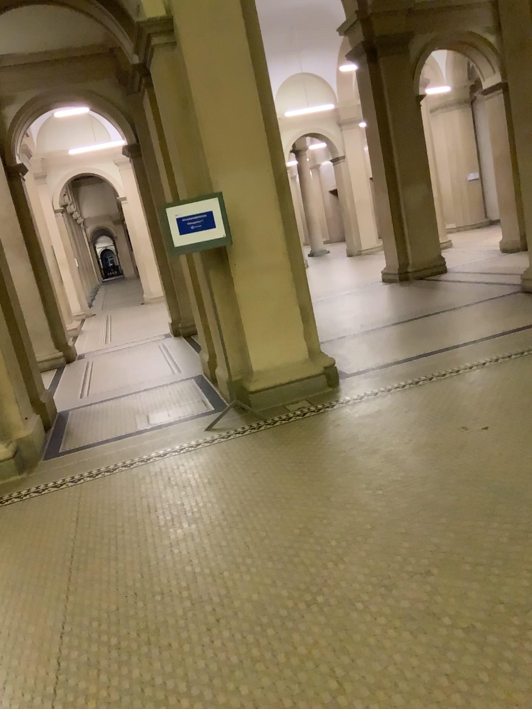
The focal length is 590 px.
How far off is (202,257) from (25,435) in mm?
2051

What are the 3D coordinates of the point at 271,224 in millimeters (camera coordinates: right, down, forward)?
(58, -1023, 4910)

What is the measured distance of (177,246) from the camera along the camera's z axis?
15.3 ft

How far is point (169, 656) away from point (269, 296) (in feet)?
10.6

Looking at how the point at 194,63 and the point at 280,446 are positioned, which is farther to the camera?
the point at 194,63

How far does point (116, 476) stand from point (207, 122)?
2828 mm

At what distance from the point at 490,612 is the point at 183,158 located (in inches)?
163

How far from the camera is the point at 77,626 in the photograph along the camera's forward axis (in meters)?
2.48

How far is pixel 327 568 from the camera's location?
2531 millimetres

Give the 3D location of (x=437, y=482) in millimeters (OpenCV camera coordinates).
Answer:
(904, 706, 3070)

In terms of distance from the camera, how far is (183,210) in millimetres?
4582

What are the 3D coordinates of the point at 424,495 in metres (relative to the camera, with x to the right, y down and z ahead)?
(0.80, 0.75, 2.96)

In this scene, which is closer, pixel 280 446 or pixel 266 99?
pixel 280 446

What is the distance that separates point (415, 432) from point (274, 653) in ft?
6.64

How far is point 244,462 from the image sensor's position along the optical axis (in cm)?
392

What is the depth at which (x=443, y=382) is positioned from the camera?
4641mm

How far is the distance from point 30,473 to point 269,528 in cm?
239

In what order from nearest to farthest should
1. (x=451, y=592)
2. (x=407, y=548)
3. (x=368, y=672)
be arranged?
(x=368, y=672), (x=451, y=592), (x=407, y=548)

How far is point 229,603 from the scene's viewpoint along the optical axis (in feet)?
7.95

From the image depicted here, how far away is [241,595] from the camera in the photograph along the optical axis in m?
2.46

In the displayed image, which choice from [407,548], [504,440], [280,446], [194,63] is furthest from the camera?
[194,63]

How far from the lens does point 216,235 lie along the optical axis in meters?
4.63

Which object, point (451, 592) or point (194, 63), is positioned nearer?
point (451, 592)
